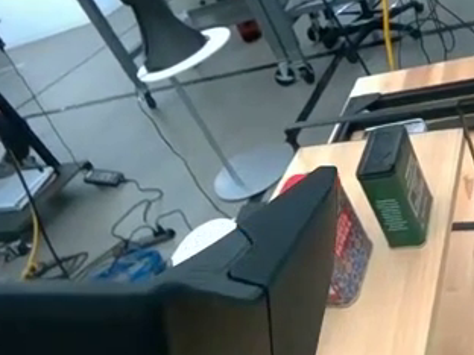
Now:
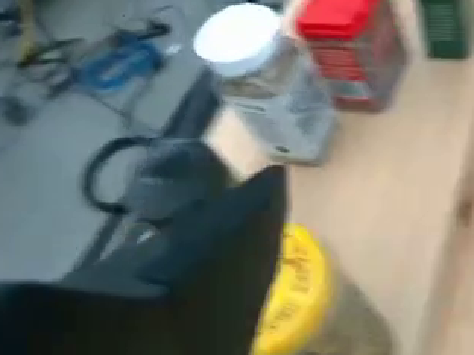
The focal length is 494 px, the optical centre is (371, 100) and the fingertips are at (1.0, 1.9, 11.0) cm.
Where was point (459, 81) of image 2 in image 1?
[418, 264]
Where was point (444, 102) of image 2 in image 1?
[407, 285]
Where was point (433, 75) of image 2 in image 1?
[392, 262]
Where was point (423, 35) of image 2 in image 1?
[378, 227]
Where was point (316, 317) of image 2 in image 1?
out of view
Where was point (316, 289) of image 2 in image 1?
out of view
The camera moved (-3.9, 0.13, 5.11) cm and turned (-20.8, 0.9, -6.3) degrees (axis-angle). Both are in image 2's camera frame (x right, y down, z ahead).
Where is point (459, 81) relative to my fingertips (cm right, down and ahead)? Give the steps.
Same point in image 1: (418, 264)
Lens distortion: small
With the camera's turn undone = (418, 264) rotated by (20.8, -0.9, 6.3) degrees = (400, 83)
Parallax in x = 400 - 459 = -59 px
Pixels from centre = 400 - 371 = 29 px
Depth = (focal length * move right - pixels from centre * move ahead) / parallax = (494 * (-3.9) - 29 * 5.11) / (-59) = (-1926.6 - 148.19) / (-59) = -2074.79 / (-59) = 35.2 cm
Right of the camera = (x - centre x) * depth / focal length = (459 - 371) * 35.2 / 494 = 6.3 cm
Down from the camera = (y - centre y) * depth / focal length = (81 - 100) * 35.2 / 494 = -1.4 cm
From the fingertips = (right, down, depth) - fingertips = (6.3, -1.4, 35.2) - (1.0, 1.9, 11.0) = (5.3, -3.3, 24.2) cm
Between the fingers? no
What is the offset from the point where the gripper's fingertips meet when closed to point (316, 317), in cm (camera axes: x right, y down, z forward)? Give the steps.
Same point in image 1: out of view, so can't triangulate
Estimated depth ~ 16.4 cm
Right of the camera = (x - centre x) * depth / focal length = (316 - 371) * 16.4 / 494 = -1.8 cm
Down from the camera = (y - centre y) * depth / focal length = (317 - 100) * 16.4 / 494 = 7.2 cm
From the fingertips = (right, down, depth) - fingertips = (-1.8, 7.2, 16.4) - (1.0, 1.9, 11.0) = (-2.8, 5.3, 5.4) cm
Between the fingers? no
